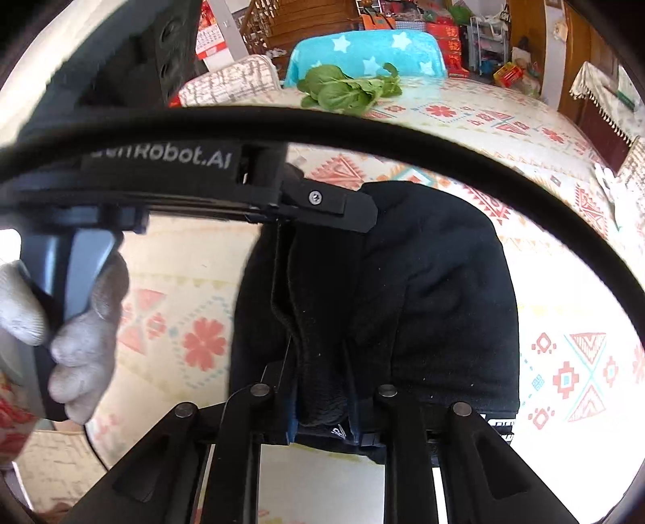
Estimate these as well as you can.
Q1. Guess how far the surface at 444,285 is from the lens. Tell me briefly.
A1. Approximately 0.146 metres.

Q2. Locate the greens and estimate the distance from the camera (metres).
A2. 347,91, 0.363 metres

